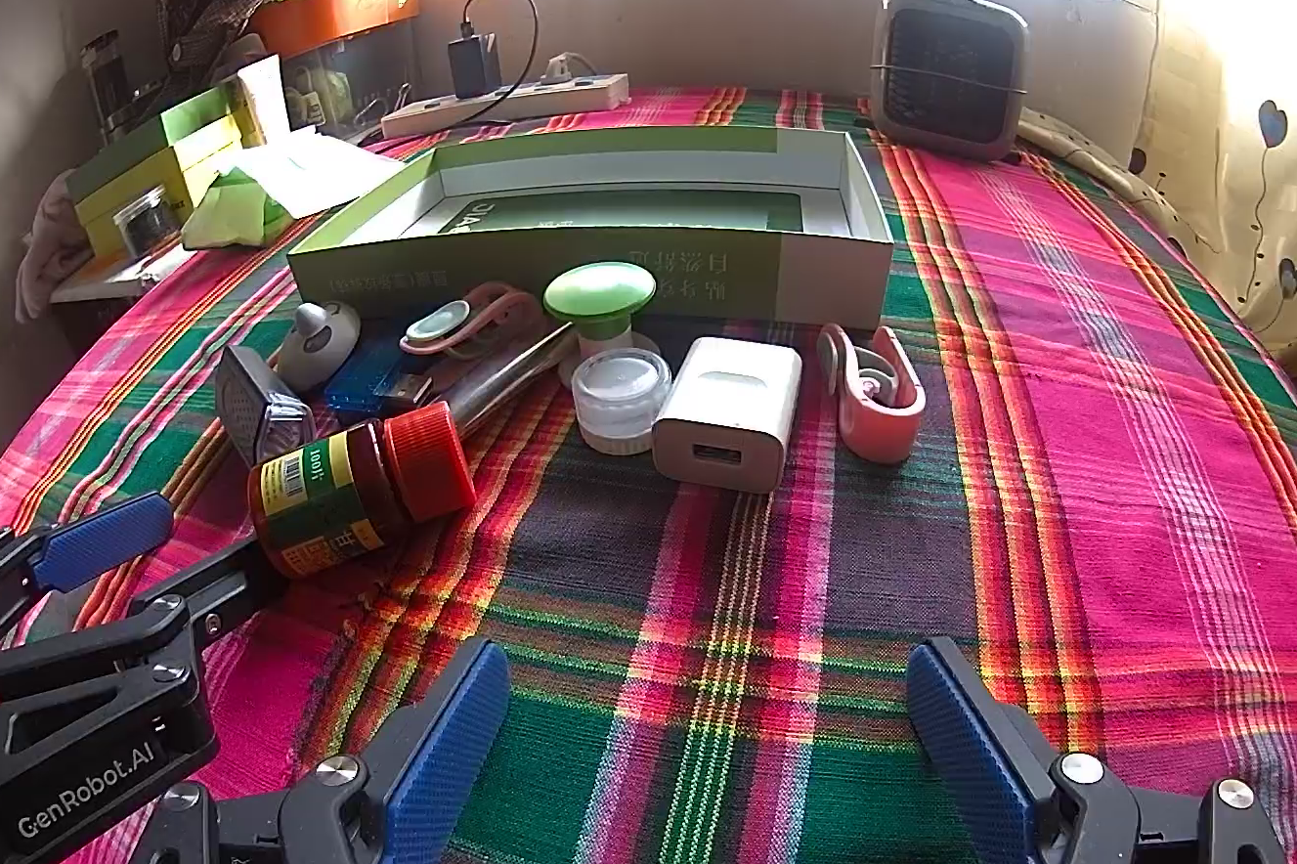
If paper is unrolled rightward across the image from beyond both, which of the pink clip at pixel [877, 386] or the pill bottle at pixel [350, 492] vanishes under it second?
The pink clip
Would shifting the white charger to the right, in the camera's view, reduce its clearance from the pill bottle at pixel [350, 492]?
No
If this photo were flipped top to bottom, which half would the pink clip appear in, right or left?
Right
